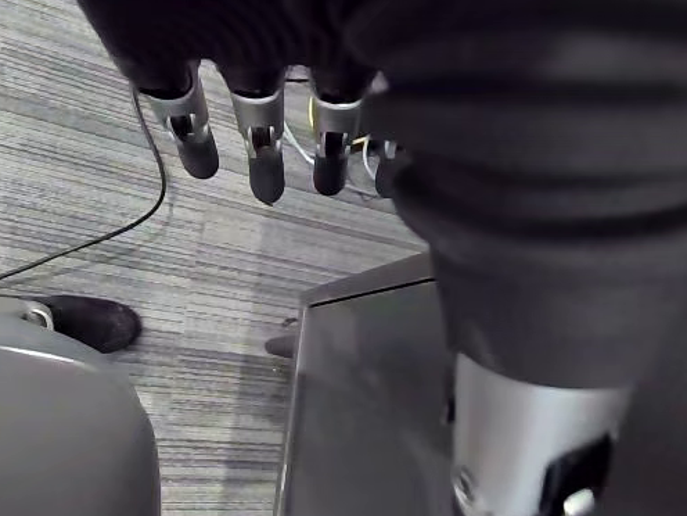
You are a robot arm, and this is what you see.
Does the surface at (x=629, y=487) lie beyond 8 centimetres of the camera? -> yes
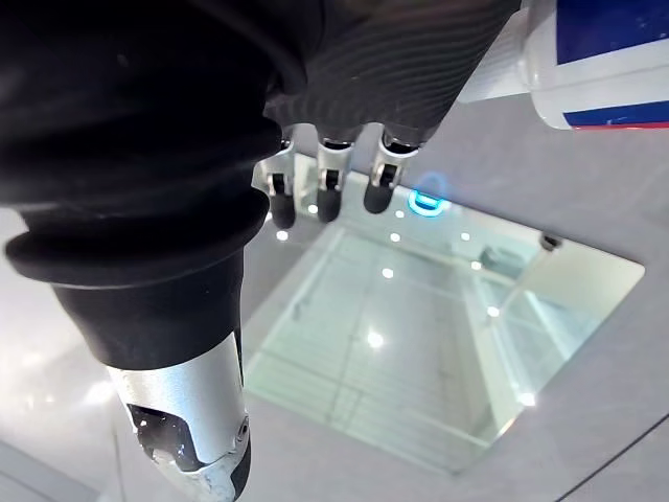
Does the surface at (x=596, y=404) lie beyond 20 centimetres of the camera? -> yes
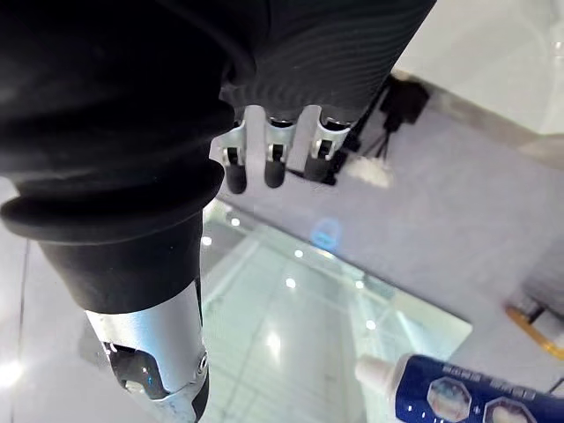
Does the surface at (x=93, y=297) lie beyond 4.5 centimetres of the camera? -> yes
